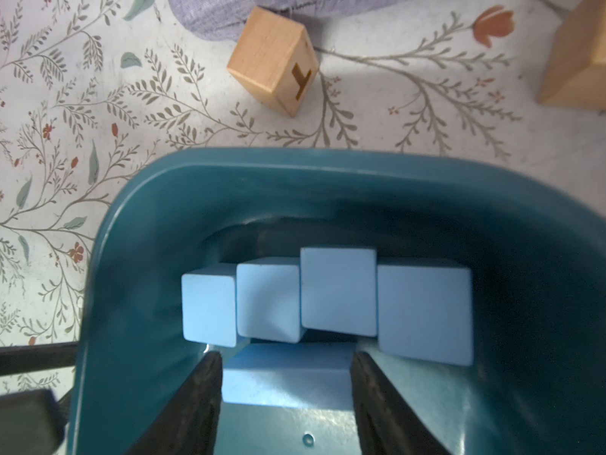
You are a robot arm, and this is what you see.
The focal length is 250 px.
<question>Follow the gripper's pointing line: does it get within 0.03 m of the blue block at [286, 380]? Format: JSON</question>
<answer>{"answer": true}</answer>
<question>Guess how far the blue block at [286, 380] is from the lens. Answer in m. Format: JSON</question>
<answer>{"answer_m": 0.10}</answer>
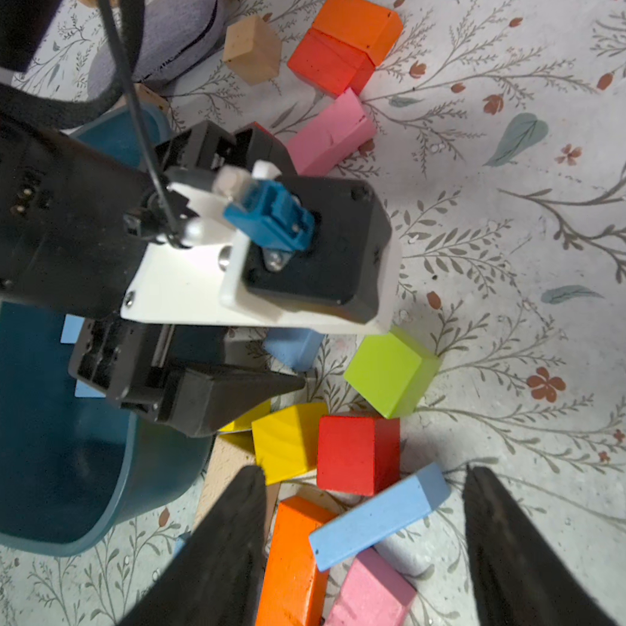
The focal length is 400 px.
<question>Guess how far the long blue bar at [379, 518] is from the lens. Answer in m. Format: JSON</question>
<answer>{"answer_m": 0.17}</answer>
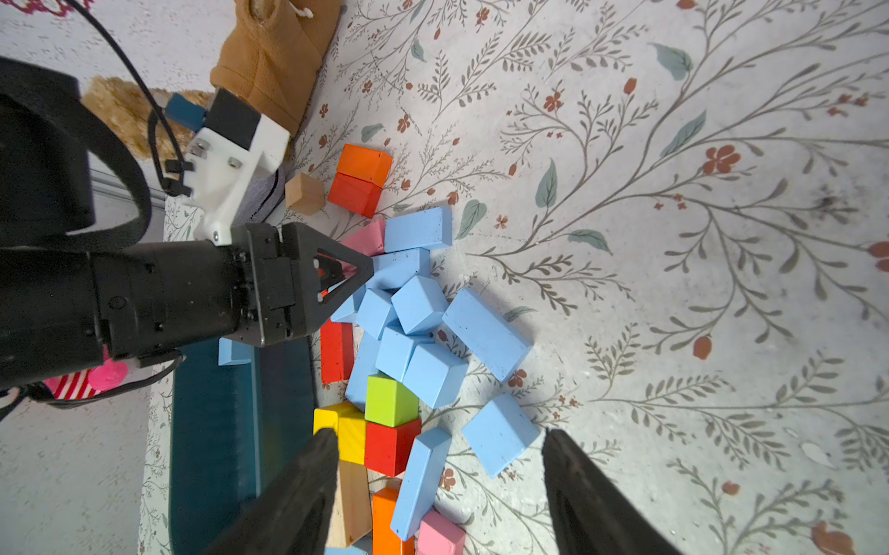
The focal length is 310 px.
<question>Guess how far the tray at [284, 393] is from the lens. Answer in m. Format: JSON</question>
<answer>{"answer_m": 0.26}</answer>
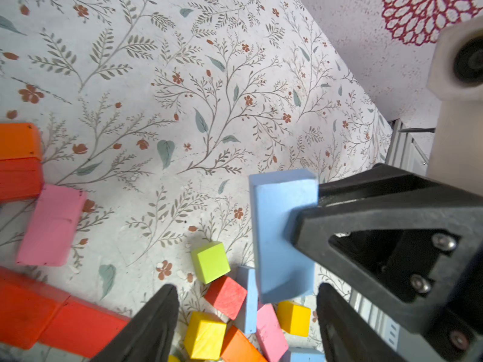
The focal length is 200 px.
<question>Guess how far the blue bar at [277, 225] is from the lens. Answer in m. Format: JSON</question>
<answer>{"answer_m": 0.09}</answer>
